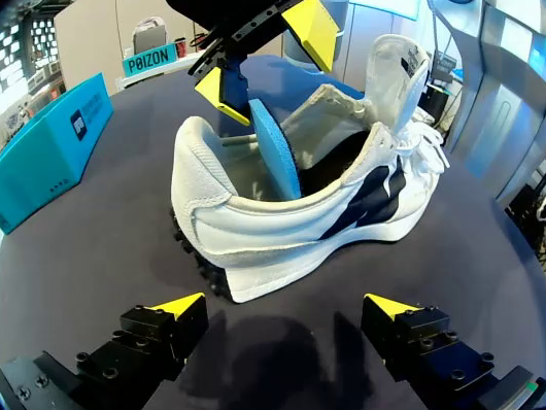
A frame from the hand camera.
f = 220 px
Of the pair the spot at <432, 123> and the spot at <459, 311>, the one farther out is the spot at <432, 123>.
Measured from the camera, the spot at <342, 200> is 12 cm away.
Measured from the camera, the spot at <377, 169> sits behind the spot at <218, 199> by 3 cm.
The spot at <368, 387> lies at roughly 10 cm from the camera.
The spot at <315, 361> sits 12 cm from the camera.
